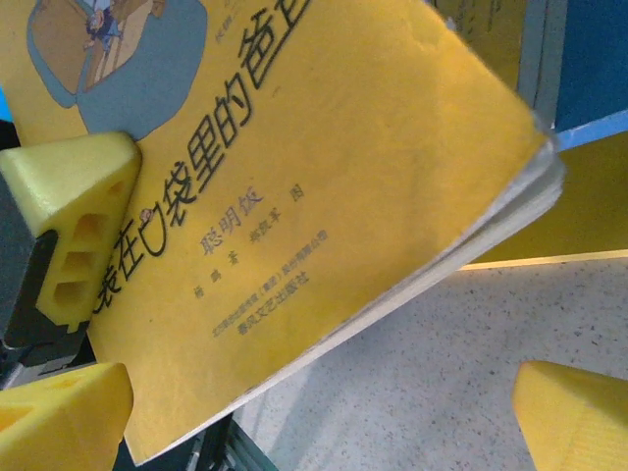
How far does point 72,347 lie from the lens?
5.20 inches

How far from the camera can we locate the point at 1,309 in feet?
0.362

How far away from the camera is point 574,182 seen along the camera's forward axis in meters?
0.291

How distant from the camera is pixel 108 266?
0.433ft

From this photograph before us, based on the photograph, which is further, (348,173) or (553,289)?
(553,289)

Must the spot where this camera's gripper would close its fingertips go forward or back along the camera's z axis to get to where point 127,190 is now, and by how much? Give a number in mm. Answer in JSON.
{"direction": "forward", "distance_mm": 29}

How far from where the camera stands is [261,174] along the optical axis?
96 millimetres

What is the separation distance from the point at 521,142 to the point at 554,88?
0.140m

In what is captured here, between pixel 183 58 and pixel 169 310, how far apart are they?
0.075 meters

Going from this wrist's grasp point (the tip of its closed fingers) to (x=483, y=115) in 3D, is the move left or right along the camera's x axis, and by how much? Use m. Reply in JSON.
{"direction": "right", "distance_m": 0.028}

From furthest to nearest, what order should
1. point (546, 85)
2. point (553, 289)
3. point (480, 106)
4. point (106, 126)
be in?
point (553, 289) > point (546, 85) > point (106, 126) > point (480, 106)

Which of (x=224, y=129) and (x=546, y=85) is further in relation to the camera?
(x=546, y=85)

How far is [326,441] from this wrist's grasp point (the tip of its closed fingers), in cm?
40.1

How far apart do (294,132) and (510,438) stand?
28.6 centimetres

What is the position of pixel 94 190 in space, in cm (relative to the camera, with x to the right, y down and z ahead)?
(-6.5, -1.4, 11.3)

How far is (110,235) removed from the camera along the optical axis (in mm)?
125

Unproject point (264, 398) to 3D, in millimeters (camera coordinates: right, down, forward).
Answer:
(-81, 253, 608)

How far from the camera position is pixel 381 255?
79 mm

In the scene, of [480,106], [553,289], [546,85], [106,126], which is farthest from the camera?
[553,289]

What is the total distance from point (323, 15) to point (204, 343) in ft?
0.293

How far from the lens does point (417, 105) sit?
0.073 m

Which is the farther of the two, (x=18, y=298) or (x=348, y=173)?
(x=18, y=298)

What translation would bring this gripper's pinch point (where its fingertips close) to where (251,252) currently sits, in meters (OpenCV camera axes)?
(-0.018, -0.031, 0.006)

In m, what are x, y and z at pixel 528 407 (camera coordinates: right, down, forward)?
(0.049, 0.039, 0.087)

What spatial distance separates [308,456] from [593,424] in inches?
17.97

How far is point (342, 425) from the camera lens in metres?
0.427
